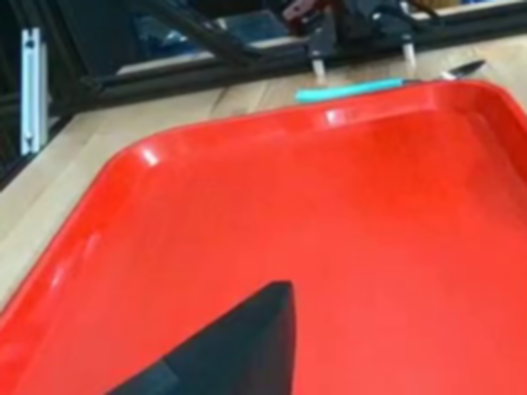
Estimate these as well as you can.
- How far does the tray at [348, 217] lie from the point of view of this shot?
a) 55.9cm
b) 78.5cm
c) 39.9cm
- c
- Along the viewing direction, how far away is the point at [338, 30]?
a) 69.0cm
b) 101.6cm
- a
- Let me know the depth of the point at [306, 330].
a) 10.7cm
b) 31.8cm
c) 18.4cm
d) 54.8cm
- b
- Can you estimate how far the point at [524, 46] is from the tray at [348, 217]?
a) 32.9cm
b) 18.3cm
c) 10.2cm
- a
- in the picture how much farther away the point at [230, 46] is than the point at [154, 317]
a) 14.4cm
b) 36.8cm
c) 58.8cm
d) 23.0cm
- b
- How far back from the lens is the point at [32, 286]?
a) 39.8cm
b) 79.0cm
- a
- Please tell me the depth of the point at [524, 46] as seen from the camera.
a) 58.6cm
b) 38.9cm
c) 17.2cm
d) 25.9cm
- a
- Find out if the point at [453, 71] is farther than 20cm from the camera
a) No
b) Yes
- b
